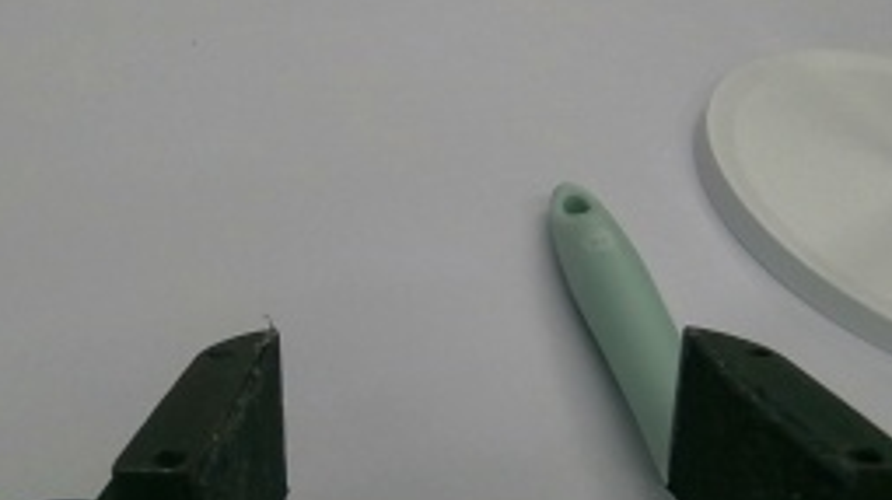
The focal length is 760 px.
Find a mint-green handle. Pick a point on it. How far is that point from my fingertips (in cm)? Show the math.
Where the fingertips would meet: pixel (467, 393), depth ≈ 11.4 cm
Mint-green handle: pixel (617, 295), depth ≈ 23.4 cm
Ahead = object depth − fingertip depth = 23.4 − 11.4 = 12.0 cm
Right of the fingertips ≈ 5.7 cm
Down from the fingertips ≈ -2.2 cm
Straight-line distance = √(ahead² + right² + down²) = √(12.0² + 5.7² + (-2.2)²) = 13.5 cm
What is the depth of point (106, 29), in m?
0.339
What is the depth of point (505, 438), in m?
0.223
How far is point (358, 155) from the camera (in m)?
0.301
